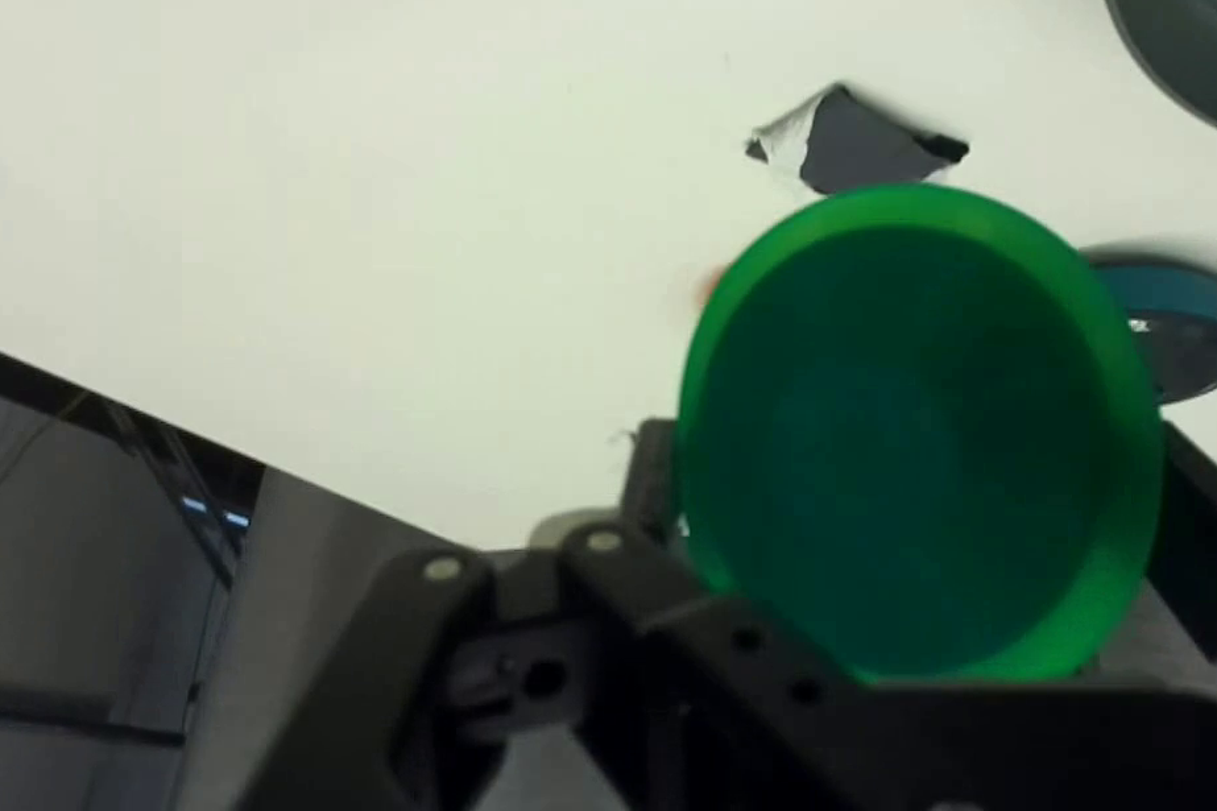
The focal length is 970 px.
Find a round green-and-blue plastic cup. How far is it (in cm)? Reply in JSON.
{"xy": [917, 433], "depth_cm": 17.0}
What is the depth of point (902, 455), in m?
0.170
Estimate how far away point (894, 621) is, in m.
0.159
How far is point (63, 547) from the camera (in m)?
2.883
